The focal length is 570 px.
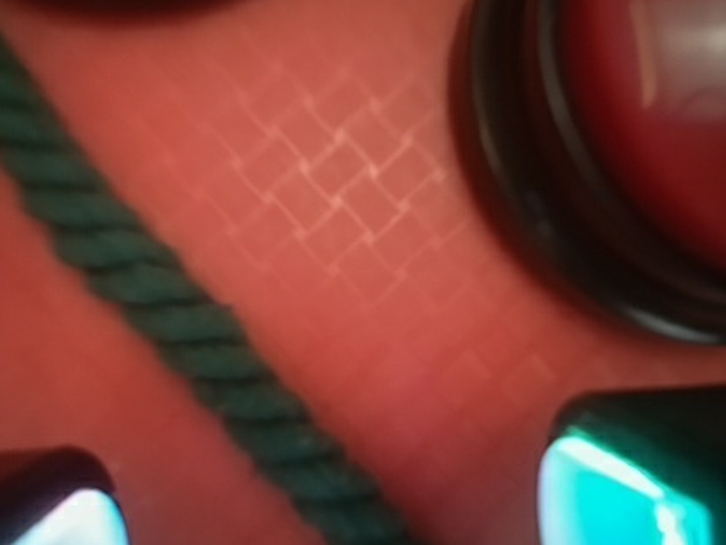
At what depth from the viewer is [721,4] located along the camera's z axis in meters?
0.07

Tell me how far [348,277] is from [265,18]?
4.9 cm

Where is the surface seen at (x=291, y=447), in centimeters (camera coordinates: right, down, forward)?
(-1.1, 2.7, 8.7)

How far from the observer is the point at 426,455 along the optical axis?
9.7 cm

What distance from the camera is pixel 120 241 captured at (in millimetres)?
90

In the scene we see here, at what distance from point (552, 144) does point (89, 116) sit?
0.08 meters

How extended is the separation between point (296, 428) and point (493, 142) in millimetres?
54

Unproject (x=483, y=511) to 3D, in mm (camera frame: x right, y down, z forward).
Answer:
(21, 41, 98)

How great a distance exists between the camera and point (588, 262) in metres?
0.09

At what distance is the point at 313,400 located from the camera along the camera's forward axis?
0.315 ft

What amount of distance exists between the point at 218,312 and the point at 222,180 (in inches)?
0.91

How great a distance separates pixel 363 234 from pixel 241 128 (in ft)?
0.09

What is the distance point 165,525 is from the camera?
0.09m

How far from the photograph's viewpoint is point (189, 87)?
9.8cm

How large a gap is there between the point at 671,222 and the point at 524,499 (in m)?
0.05

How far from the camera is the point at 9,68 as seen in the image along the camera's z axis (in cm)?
9.1

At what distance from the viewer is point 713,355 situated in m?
0.10

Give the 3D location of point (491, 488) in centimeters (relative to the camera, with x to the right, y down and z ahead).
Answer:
(2.2, 3.7, 9.8)
